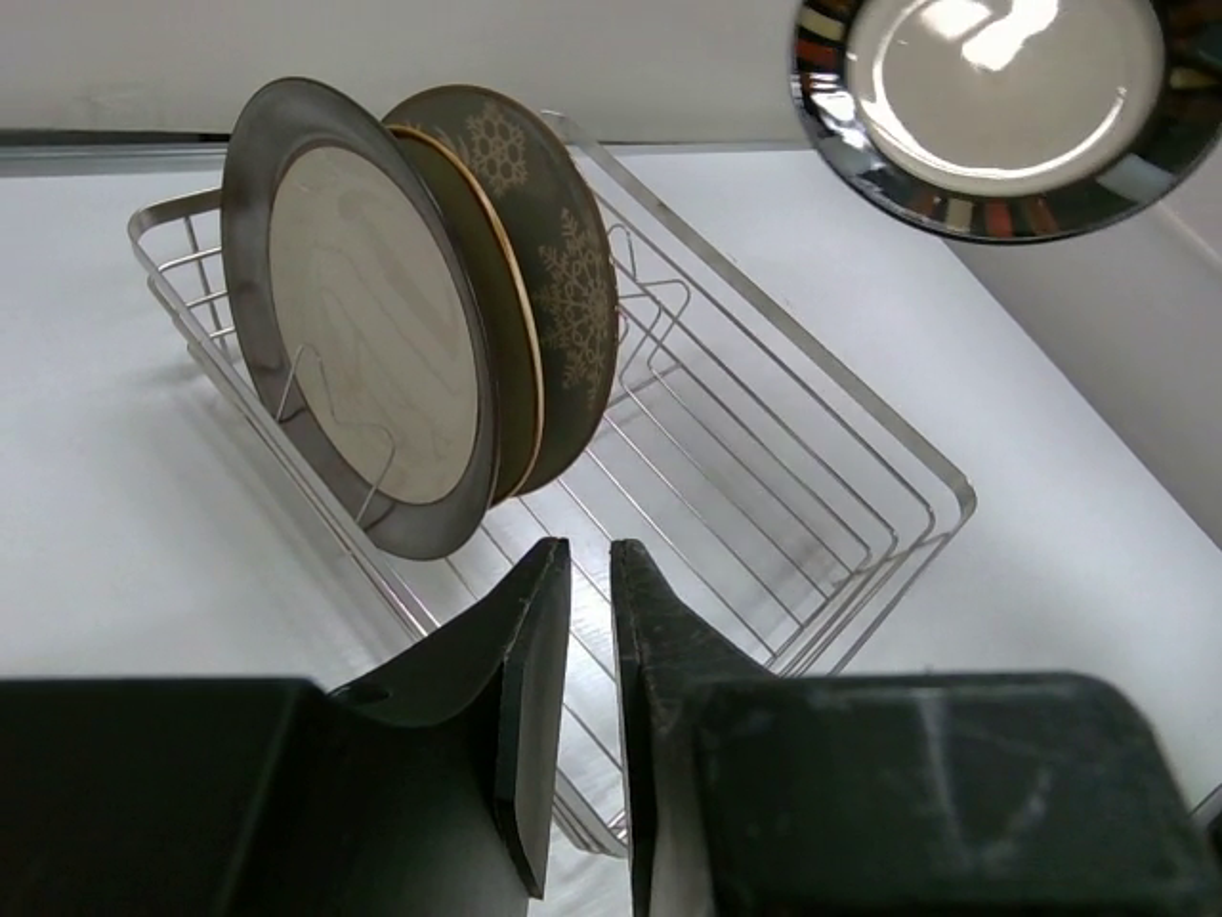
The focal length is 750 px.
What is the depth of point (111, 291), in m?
0.469
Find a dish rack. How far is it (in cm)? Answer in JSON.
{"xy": [783, 495], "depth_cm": 53.9}
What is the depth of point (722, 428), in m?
0.560
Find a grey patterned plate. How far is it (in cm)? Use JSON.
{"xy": [520, 161], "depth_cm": 33.3}
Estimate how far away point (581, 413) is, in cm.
35.4
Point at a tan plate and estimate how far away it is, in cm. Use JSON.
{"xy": [468, 211], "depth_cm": 30.6}
